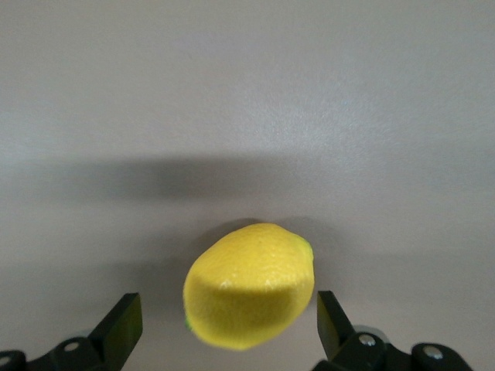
Query: You're trying to reach the lemon at (x=250, y=285). Move left or right?
Result: right
Query: For the hand to aim right at the lemon at (x=250, y=285), up or down according to its camera?
Result: up
Query: How far away does the lemon at (x=250, y=285) sit from the point where this was shot (centimeters)?
Result: roughly 13.9 cm
